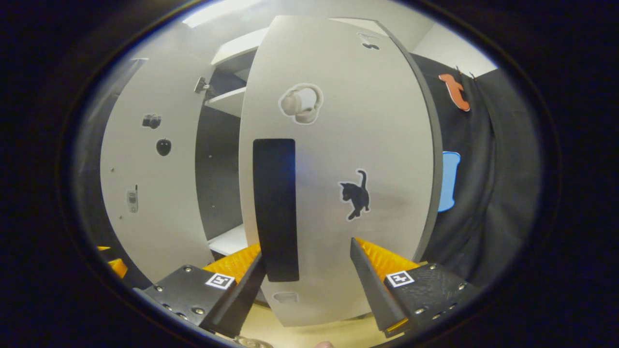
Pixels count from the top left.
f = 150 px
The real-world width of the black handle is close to 0.031 m.
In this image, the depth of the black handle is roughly 0.111 m.
